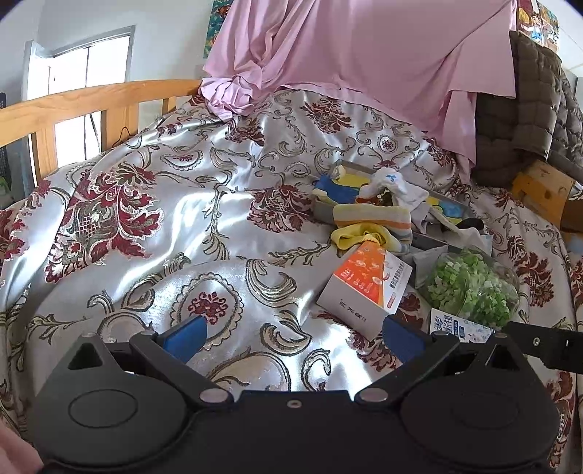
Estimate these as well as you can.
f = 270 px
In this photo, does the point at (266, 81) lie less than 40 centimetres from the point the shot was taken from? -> No
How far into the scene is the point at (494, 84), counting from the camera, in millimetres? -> Its depth is about 601 millimetres.
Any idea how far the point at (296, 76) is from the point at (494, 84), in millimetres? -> Straight line: 762 millimetres.
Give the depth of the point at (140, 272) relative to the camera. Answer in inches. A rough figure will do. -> I'd say 9 inches.
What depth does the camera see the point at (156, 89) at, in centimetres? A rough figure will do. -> Estimated at 55 centimetres.
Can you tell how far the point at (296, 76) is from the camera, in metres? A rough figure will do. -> The point at (296, 76) sits about 0.94 metres away.
